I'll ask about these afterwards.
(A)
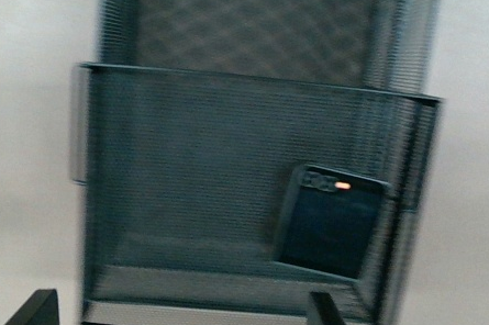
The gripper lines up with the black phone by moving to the right.
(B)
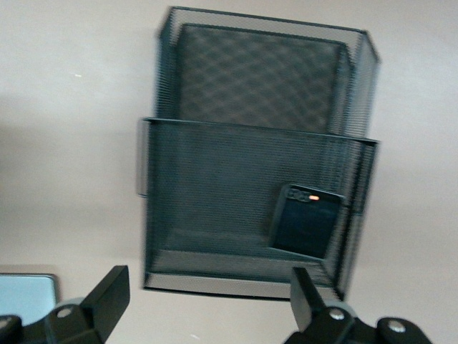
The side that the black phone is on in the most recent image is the right.
